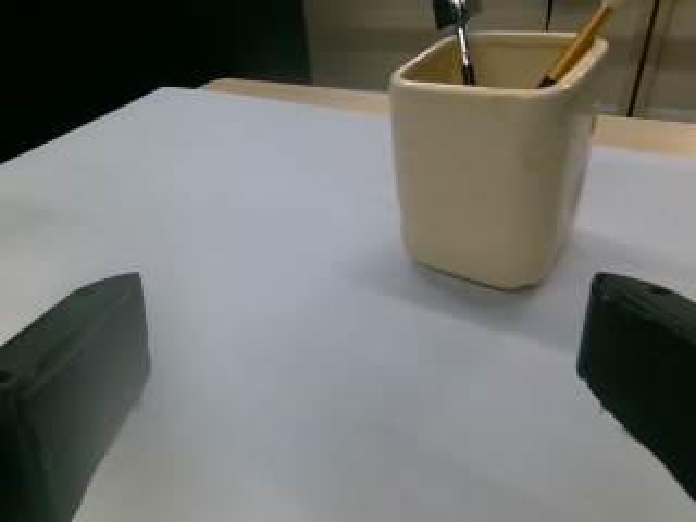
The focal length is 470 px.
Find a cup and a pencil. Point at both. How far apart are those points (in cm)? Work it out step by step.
Cup: at (494, 153), depth ≈ 20.0 cm
Pencil: at (581, 40), depth ≈ 21.5 cm
Offset across the image ≈ 7.2 cm
Depth offset = 21.5 - 20.0 = 1.5 cm
Total distance = √(offset across the image² + depth offset²) = √(7.2² + 1.5²) = 7.4 cm
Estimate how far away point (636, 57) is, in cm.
119.3
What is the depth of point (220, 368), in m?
0.244
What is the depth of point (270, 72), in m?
1.320
